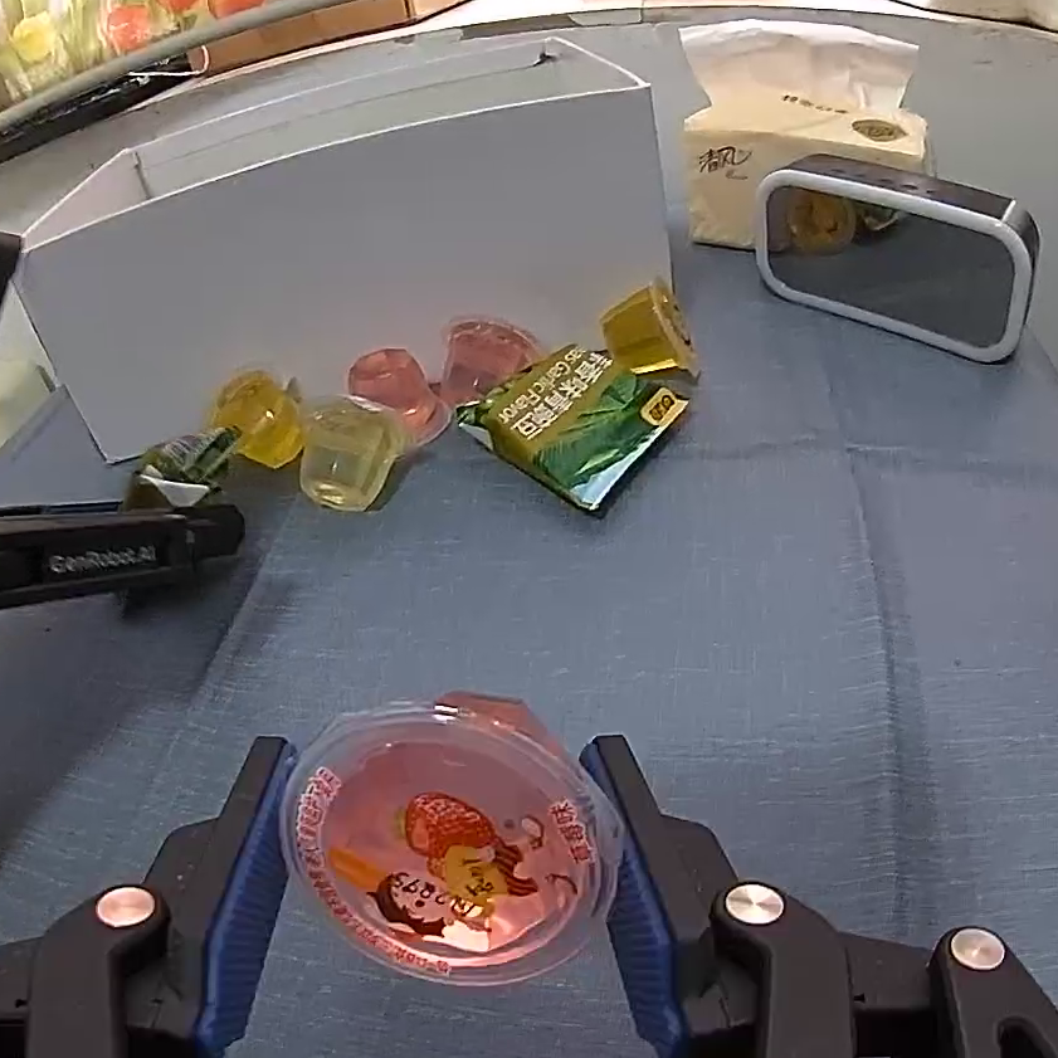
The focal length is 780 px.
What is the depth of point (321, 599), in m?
0.26
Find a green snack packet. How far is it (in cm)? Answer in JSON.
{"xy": [575, 419], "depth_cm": 27.8}
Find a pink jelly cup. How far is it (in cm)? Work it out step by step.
Pixel: (386, 379)
Edge pixels: (361, 357), (443, 426)
Size in the image = √((443 − 361)² + (426 − 357)²) = 107 px
Actual size ≈ 4.5 cm
Depth = focal length × actual size ÷ size in the image = 780 × 4.5 ÷ 107 = 32.8 cm
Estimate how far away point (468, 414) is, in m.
0.29
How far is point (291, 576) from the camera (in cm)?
27.4
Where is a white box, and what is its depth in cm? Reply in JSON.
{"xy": [323, 225], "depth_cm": 29.2}
